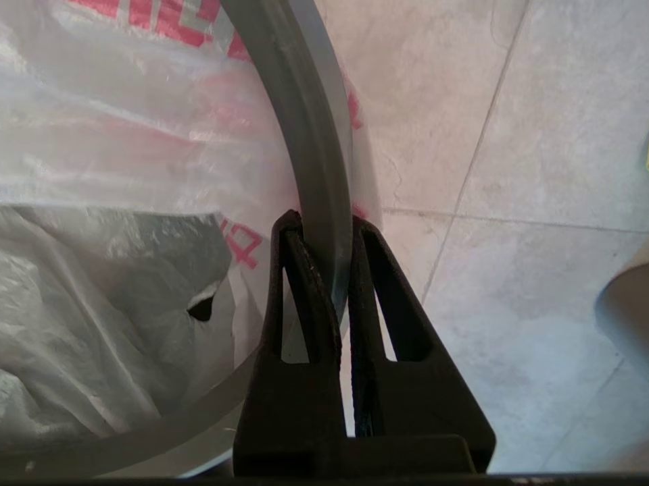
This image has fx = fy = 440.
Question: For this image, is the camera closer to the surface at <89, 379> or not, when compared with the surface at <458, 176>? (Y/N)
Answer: Y

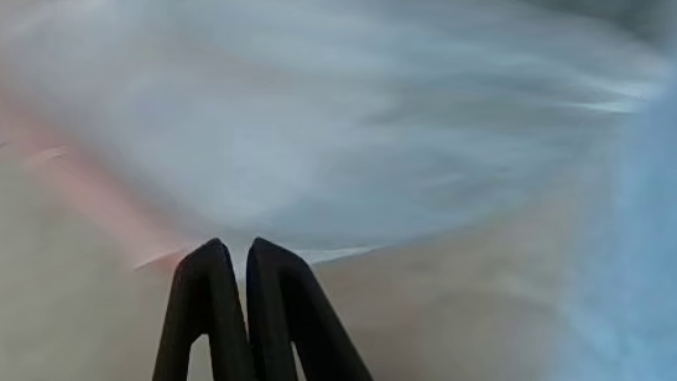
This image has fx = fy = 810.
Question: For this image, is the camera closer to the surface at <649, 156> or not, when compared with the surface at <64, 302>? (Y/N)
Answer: N

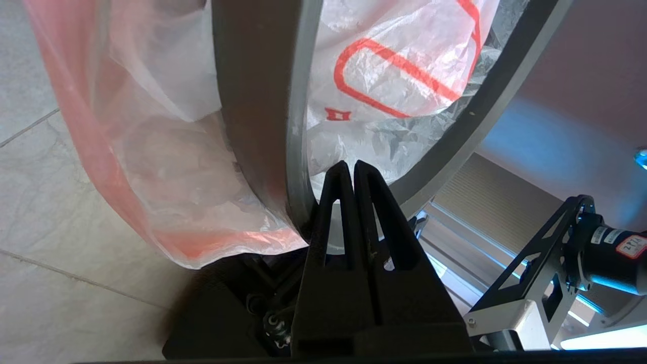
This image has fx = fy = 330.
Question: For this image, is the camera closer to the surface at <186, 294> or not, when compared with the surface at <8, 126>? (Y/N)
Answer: N

